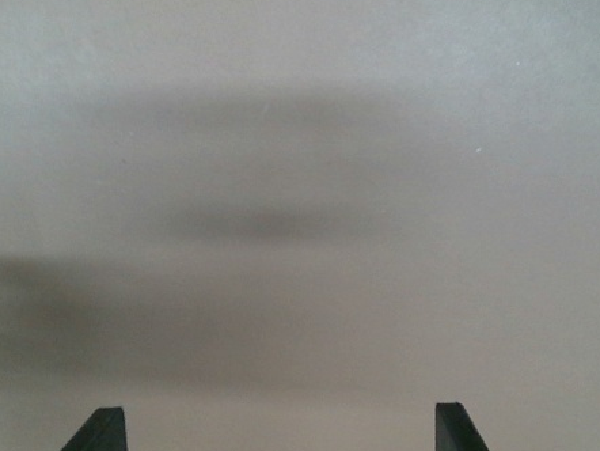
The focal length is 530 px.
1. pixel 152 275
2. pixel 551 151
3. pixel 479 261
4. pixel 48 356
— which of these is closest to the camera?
pixel 551 151

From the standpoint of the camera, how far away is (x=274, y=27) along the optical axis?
45.8 cm

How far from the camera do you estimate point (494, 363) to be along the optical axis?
50.7cm

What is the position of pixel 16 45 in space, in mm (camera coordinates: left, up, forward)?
(269, 171, 504)

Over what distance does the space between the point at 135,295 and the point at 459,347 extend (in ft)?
1.100

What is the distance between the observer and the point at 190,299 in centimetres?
54.6

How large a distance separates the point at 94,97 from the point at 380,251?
1.017 ft

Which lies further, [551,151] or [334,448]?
[334,448]

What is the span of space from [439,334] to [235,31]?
34.1cm

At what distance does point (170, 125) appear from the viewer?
499 millimetres

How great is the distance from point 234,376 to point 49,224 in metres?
0.249

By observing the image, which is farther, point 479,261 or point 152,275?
point 152,275

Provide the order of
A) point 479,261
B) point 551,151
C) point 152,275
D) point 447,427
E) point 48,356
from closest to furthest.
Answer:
1. point 447,427
2. point 551,151
3. point 479,261
4. point 152,275
5. point 48,356

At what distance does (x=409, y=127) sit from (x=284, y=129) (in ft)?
0.370

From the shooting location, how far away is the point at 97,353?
1.920 feet

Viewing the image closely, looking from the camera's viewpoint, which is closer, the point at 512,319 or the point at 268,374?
the point at 512,319

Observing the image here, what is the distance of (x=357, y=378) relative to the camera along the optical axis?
1.762ft

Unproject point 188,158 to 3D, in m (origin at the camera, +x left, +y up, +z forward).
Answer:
(0.107, 0.064, 0.505)

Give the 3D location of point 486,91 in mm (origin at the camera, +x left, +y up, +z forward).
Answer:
(-160, 114, 442)

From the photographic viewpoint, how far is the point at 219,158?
0.500 m

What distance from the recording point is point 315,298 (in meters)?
0.521

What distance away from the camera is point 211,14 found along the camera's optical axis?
0.465 metres

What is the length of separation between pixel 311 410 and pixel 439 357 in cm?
14.7
